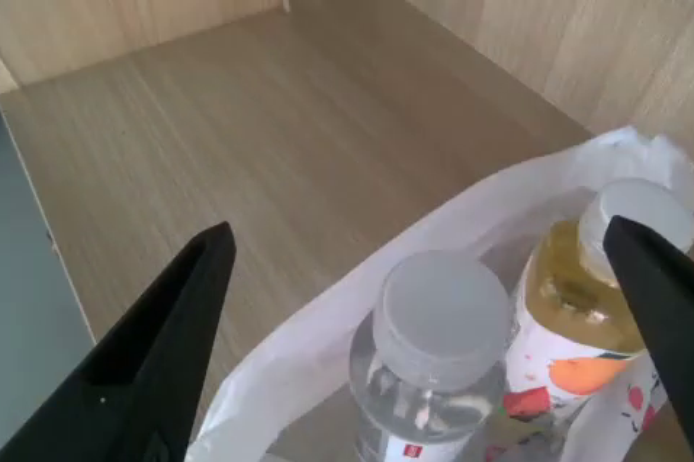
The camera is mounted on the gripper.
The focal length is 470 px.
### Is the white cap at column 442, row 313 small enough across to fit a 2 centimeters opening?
No

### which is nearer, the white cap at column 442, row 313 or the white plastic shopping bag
white cap

